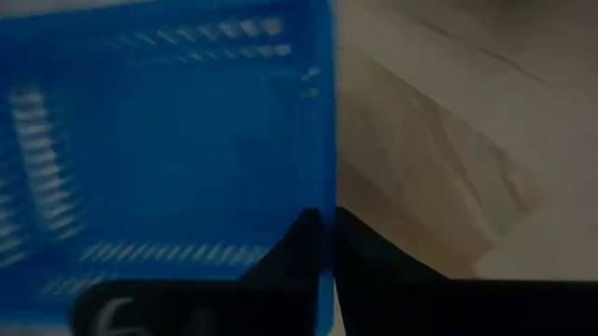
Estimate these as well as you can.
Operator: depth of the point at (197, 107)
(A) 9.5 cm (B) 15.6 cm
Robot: B
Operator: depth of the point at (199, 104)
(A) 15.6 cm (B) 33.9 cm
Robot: A
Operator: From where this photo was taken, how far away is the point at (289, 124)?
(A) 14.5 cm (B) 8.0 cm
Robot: A
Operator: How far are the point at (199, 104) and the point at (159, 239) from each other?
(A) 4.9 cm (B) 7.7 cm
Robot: B
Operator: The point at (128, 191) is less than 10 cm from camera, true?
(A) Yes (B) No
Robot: B
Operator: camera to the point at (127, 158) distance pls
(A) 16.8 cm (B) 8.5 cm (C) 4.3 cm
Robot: A
